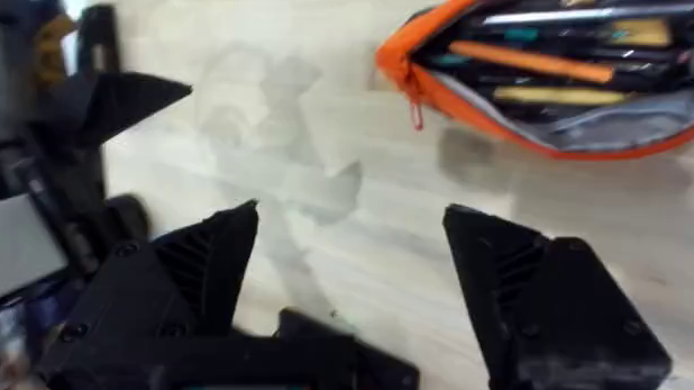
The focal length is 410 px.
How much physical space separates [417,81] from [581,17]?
0.114 meters

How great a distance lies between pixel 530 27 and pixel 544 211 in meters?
0.150

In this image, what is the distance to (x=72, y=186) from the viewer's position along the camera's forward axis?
291mm

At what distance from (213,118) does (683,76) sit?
0.495 meters

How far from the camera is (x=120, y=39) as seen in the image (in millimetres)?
639

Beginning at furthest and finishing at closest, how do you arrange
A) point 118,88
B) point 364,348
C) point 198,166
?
point 198,166 → point 364,348 → point 118,88

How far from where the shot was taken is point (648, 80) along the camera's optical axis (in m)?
0.258

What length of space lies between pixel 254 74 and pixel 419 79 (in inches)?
10.75

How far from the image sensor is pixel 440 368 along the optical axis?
0.441 meters

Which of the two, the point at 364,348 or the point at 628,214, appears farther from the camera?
the point at 364,348

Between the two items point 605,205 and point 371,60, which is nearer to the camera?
point 605,205

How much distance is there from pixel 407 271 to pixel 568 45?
258 mm

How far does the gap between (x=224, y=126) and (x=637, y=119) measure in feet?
1.495

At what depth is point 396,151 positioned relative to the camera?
0.412 meters

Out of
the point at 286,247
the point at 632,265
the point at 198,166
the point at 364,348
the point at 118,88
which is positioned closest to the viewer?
the point at 118,88

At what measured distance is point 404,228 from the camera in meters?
0.428

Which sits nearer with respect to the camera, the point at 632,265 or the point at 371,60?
the point at 632,265

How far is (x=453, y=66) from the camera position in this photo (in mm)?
325

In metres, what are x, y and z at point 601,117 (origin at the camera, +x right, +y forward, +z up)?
(0.167, 0.269, 0.051)

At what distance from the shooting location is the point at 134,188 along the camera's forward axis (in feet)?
2.345

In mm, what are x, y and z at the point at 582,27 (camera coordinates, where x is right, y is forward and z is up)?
(157, 272, 112)

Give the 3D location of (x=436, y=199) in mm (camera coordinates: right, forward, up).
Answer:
(87, 399, -4)

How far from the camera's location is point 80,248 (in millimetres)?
290
